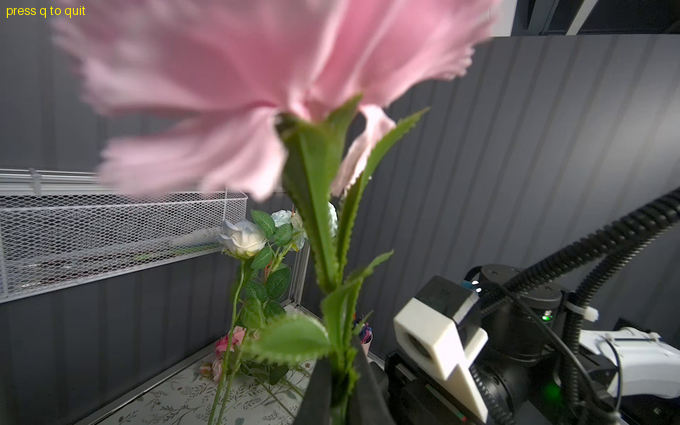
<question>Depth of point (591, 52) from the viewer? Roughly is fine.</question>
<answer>Estimated at 51 cm.</answer>
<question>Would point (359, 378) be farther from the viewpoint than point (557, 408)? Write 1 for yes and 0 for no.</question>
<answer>0</answer>
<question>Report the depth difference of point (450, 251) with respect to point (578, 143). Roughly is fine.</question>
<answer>Depth difference is 16 cm.</answer>
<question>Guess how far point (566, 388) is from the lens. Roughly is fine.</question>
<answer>It's 19 cm away.</answer>
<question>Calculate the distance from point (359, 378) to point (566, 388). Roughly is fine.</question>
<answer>Around 22 cm.</answer>
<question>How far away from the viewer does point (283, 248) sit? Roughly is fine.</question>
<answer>I'd say 40 cm.</answer>
